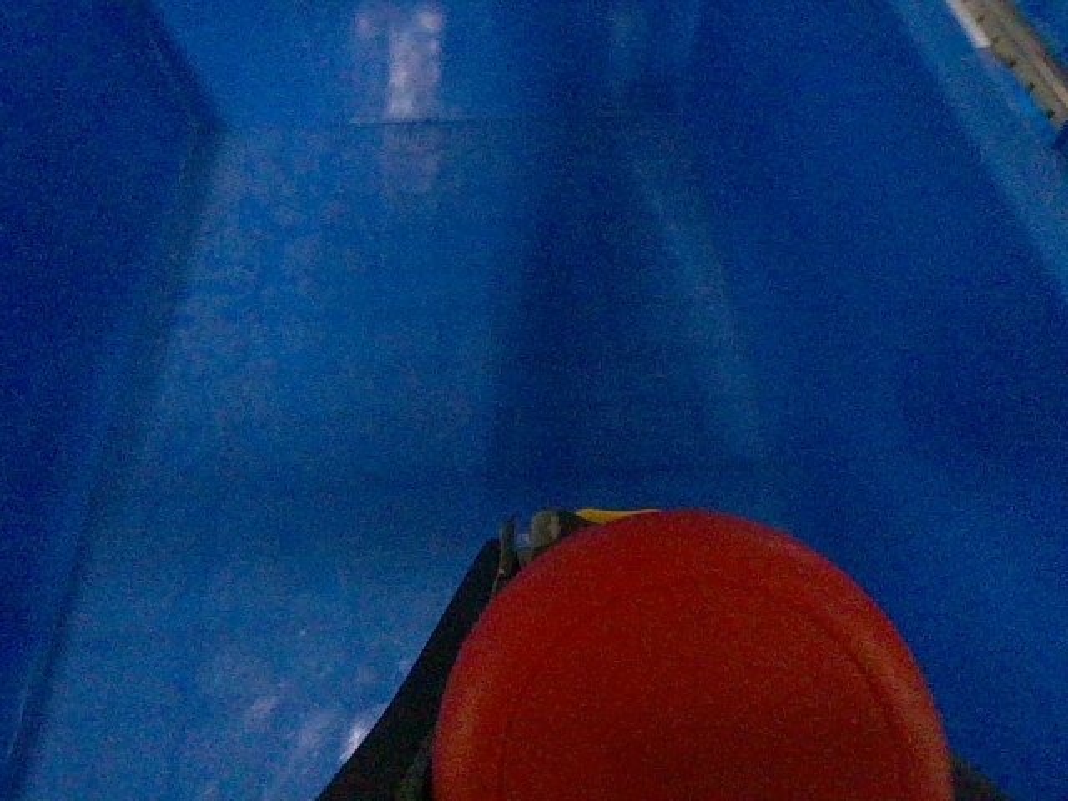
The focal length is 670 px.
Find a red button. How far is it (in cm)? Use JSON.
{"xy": [695, 670], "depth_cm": 6.0}
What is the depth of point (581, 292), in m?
0.365
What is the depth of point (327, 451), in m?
0.317
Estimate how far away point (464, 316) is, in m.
0.357
